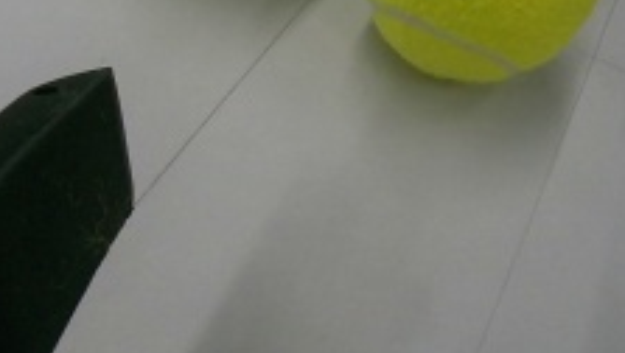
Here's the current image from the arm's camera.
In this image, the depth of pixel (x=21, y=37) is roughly 18.1 centimeters.
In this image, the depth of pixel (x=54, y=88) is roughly 8.9 centimeters.
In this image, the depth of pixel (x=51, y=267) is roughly 7.8 centimeters.
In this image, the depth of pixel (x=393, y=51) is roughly 19.3 centimeters.
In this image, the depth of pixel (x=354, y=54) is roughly 19.1 centimeters.
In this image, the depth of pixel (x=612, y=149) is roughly 18.1 centimeters.
